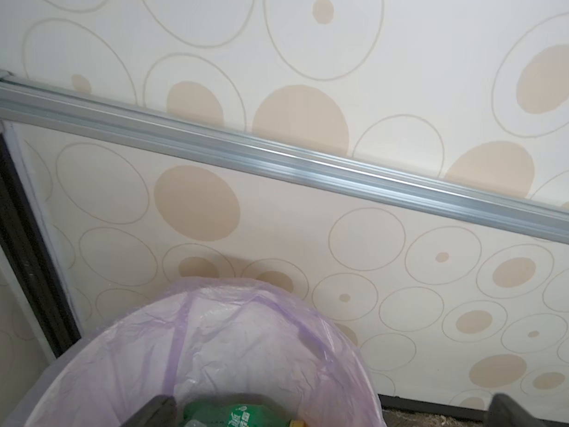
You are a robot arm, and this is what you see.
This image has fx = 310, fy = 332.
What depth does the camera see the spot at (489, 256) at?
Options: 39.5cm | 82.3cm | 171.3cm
39.5cm
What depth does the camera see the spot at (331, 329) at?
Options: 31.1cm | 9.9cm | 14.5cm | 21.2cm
31.1cm
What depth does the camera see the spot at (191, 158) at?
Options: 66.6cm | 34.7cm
34.7cm
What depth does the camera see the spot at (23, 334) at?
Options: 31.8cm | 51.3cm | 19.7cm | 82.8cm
51.3cm
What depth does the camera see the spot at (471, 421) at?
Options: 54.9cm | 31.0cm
54.9cm
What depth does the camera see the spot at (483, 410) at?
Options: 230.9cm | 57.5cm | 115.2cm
57.5cm
